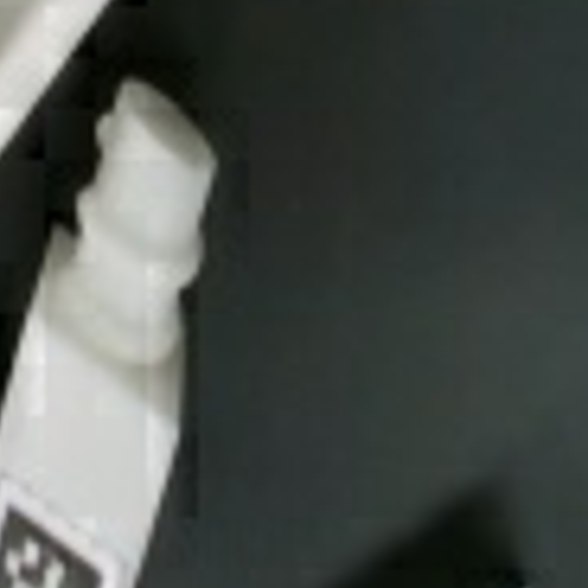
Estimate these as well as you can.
Estimate the true distance between the surface at (482, 329) and the surface at (309, 67). Somewhere around 50 millimetres.
From this vantage point, how far off is the surface at (92, 124)? Its depth is about 203 millimetres.
What distance separates the surface at (578, 329) from the surface at (9, 194)? About 122 millimetres, straight-line.
How far away does the surface at (456, 182) sit from the point where this was shot? I'd estimate 213 millimetres.
Depth-wise, the surface at (482, 329) or the surface at (99, 271): which comes first? The surface at (99, 271), it seems.
